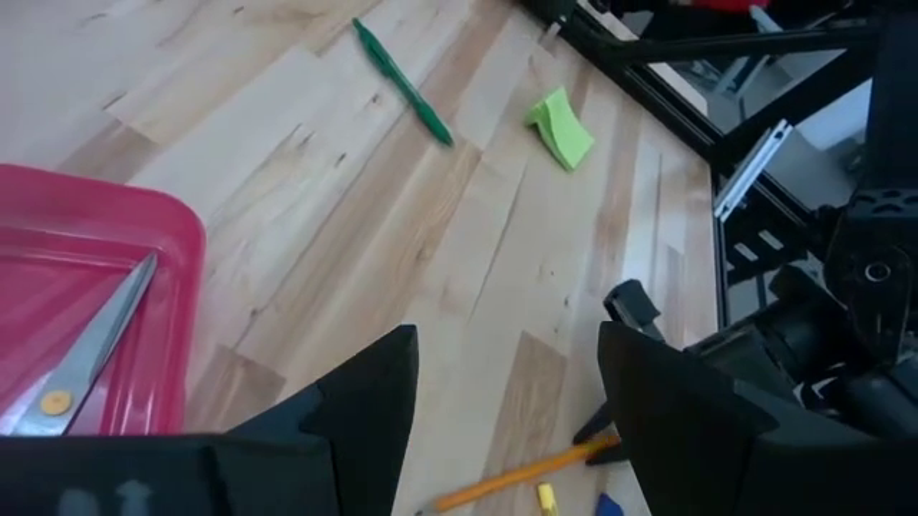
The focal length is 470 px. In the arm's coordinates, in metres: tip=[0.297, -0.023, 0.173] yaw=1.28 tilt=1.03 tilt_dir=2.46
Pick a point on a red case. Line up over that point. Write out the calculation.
Red case: at (83, 227)
Spot straight below the gripper: (298, 459)
Offset right in the image: about -0.126 m
Offset up in the image: about 0.095 m
Image right, in the arm's axes = (cos(yaw), sin(yaw)) = (cos(1.28), sin(1.28)) = (0.287, 0.958)
Image up, in the arm's axes = (-sin(yaw), cos(yaw)) = (-0.958, 0.287)
Move = offset right * image right + offset up * image up = -0.126 * (0.287, 0.958) + 0.095 * (-0.958, 0.287) = (-0.127, -0.093) m
Goal = tip + move = (0.297, -0.023) + (-0.127, -0.093) = (0.170, -0.116) m
Length of the move = sqrt((-0.127)^2 + (-0.093)^2) = 0.157 m
Lined up already (within 0.02 m)? 0.157 >= 0.02, so no
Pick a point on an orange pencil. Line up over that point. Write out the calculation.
Orange pencil: at (550, 465)
Spot straight below the gripper: (298, 459)
Offset right in the image: about 0.166 m
Offset up in the image: about 0.011 m
Image right, in the arm's axes = (cos(yaw), sin(yaw)) = (cos(1.28), sin(1.28)) = (0.287, 0.958)
Image up, in the arm's axes = (-sin(yaw), cos(yaw)) = (-0.958, 0.287)
Move = offset right * image right + offset up * image up = 0.166 * (0.287, 0.958) + 0.011 * (-0.958, 0.287) = (0.037, 0.162) m
Goal = tip + move = (0.297, -0.023) + (0.037, 0.162) = (0.334, 0.139) m
Length of the move = sqrt(0.037^2 + 0.162^2) = 0.166 m
Lined up already (within 0.02 m)? 0.166 >= 0.02, so no
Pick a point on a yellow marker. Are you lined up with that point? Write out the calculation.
Yellow marker: at (547, 493)
Spot straight below the gripper: (298, 459)
Offset right in the image: about 0.161 m
Offset up in the image: about -0.007 m
Image right, in the arm's axes = (cos(yaw), sin(yaw)) = (cos(1.28), sin(1.28)) = (0.287, 0.958)
Image up, in the arm's axes = (-sin(yaw), cos(yaw)) = (-0.958, 0.287)
Move = offset right * image right + offset up * image up = 0.161 * (0.287, 0.958) + (-0.007) * (-0.958, 0.287) = (0.053, 0.152) m
Goal = tip + move = (0.297, -0.023) + (0.053, 0.152) = (0.350, 0.129) m
Length of the move = sqrt(0.053^2 + 0.152^2) = 0.161 m
Lined up (within 0.02 m)? 0.161 >= 0.02, so no
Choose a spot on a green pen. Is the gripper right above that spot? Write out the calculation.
Green pen: at (380, 58)
Spot straight below the gripper: (298, 459)
Offset right in the image: about 0.005 m
Offset up in the image: about 0.328 m
Image right, in the arm's axes = (cos(yaw), sin(yaw)) = (cos(1.28), sin(1.28)) = (0.287, 0.958)
Image up, in the arm's axes = (-sin(yaw), cos(yaw)) = (-0.958, 0.287)
Move = offset right * image right + offset up * image up = 0.005 * (0.287, 0.958) + 0.328 * (-0.958, 0.287) = (-0.313, 0.099) m
Goal = tip + move = (0.297, -0.023) + (-0.313, 0.099) = (-0.016, 0.076) m
Length of the move = sqrt((-0.313)^2 + 0.099^2) = 0.328 m
Lined up (within 0.02 m)? 0.328 >= 0.02, so no
